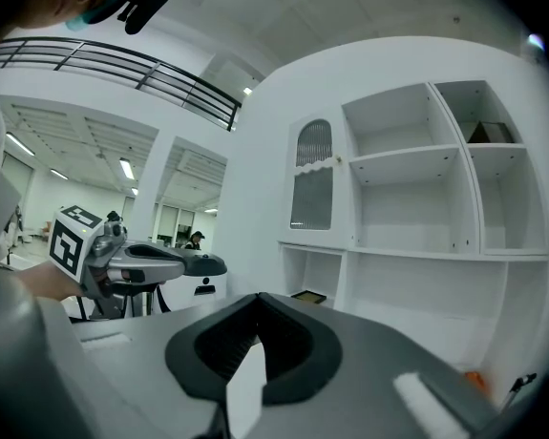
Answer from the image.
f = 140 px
Is it the case that pixel x=388, y=257 is closer to the camera than pixel x=258, y=153? Yes or no?

yes

Is pixel x=240, y=252 at a shallower depth than pixel x=154, y=281? Yes or no?

no

What's the depth of pixel x=389, y=164 in this frame? Report lengths in cm. Round it. Just the number.

45

Which of the two, pixel x=231, y=181 or pixel x=341, y=310, is further from the camera?

pixel x=231, y=181

So how far is pixel x=388, y=257 from pixel x=341, y=310? Report lengths in cm. Round it. Just the number.

31

